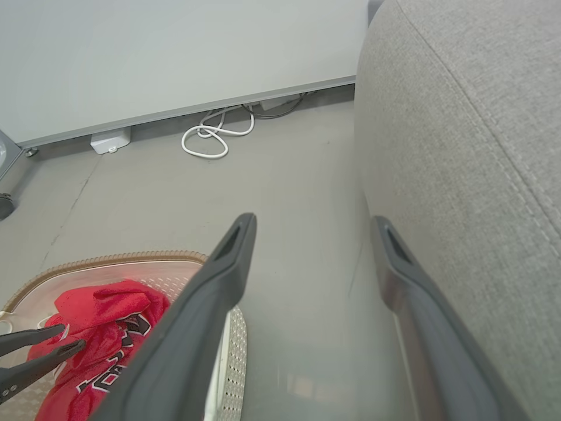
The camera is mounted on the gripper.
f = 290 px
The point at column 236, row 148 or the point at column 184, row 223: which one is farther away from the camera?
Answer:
The point at column 236, row 148.
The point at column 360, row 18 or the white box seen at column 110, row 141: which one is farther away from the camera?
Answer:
The white box seen at column 110, row 141.
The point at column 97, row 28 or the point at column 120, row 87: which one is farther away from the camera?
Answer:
The point at column 120, row 87.
